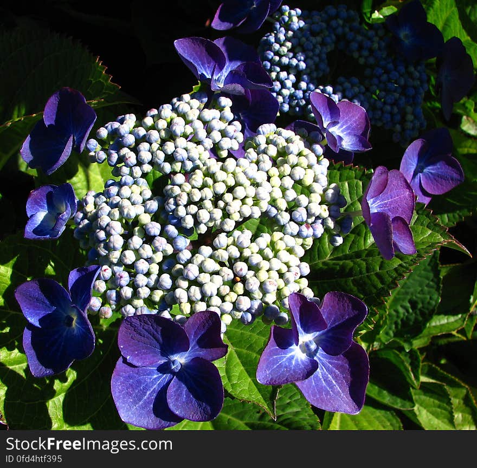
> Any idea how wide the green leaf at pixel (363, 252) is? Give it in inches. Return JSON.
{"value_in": 1.9}
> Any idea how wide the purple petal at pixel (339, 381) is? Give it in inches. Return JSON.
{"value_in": 0.8}
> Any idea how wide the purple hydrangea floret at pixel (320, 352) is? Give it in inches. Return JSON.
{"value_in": 1.4}
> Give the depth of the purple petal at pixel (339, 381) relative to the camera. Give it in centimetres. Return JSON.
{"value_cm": 22.7}
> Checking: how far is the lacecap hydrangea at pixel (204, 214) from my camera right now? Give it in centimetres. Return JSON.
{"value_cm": 23.1}
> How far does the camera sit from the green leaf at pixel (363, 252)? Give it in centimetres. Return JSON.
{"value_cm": 26.2}
